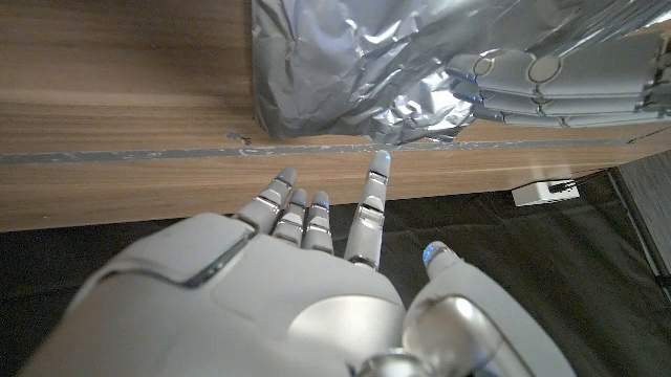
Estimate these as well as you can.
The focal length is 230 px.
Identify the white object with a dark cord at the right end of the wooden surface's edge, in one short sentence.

It looks like a small white box with a dark cable plugged into it.

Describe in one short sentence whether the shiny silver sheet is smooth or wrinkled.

The silver sheet is wrinkled.

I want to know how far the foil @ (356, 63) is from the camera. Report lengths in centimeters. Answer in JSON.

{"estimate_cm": 13.2}

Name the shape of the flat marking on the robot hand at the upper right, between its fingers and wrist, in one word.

Round

